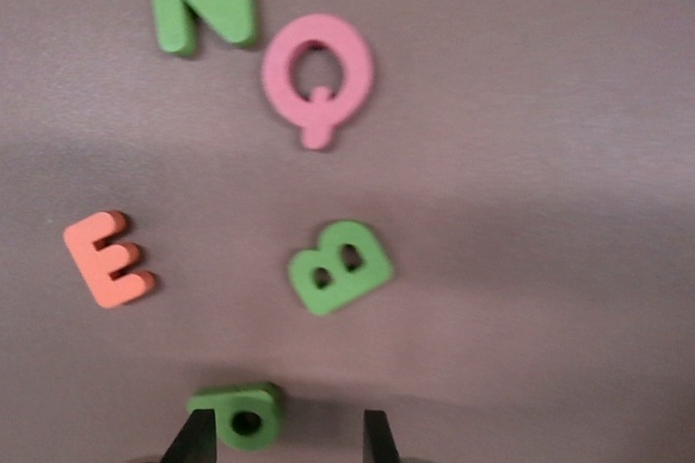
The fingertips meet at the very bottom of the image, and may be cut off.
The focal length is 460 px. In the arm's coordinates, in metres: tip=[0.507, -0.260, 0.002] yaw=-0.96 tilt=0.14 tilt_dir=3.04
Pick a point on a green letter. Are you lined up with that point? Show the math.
Green letter: at (223, 5)
Spot straight below the gripper: (292, 431)
Gap right in the picture: about -0.014 m
Gap up in the picture: about 0.147 m
Picture right, in the arm's axes = (cos(yaw), sin(yaw)) = (cos(-0.96), sin(-0.96)) = (0.574, -0.819)
Picture up, in the arm's axes = (-sin(yaw), cos(yaw)) = (0.819, 0.574)
Move = gap right * picture right + gap up * picture up = -0.014 * (0.574, -0.819) + 0.147 * (0.819, 0.574) = (0.112, 0.096) m
Target = tip + move = (0.507, -0.260) + (0.112, 0.096) = (0.619, -0.164) m
Distance to move = sqrt(0.112^2 + 0.096^2) = 0.148 m
Lined up (within 0.02 m)? 0.148 >= 0.02, so no
